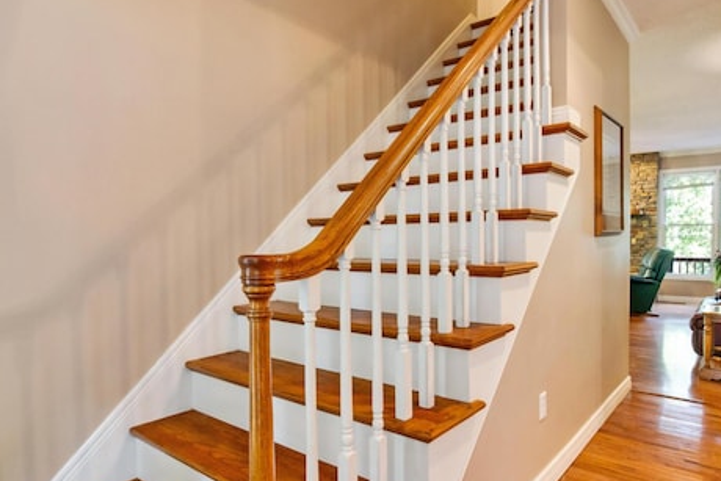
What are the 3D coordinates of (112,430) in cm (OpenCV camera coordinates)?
(-92, 71, 184)

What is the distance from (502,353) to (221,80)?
5.46ft

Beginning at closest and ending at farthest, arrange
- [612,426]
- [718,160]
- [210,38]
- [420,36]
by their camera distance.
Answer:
1. [210,38]
2. [612,426]
3. [420,36]
4. [718,160]

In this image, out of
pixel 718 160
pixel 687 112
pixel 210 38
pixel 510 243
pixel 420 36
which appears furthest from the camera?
pixel 718 160

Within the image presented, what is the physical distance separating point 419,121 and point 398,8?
2007 mm

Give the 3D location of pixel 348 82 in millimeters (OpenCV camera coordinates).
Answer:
(-55, -898, 2714)

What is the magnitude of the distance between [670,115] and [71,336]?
6101 millimetres

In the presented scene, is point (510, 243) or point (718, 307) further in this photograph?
point (718, 307)

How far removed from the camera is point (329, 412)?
1.46m

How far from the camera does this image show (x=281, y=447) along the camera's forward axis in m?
1.65

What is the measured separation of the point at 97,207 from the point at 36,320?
43 cm

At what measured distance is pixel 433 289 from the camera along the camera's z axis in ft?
5.92

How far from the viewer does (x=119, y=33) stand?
188 centimetres

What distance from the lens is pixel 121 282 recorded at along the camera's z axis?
1.88m

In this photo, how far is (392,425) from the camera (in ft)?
4.31

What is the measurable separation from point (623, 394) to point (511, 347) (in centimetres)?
192

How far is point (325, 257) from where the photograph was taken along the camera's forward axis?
1054 millimetres

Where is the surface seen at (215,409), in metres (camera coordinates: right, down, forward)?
(-0.58, 0.69, 1.96)

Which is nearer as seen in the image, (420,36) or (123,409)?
(123,409)

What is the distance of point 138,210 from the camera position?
1.92 meters

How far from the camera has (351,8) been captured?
273 cm

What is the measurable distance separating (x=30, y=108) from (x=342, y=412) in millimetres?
1462
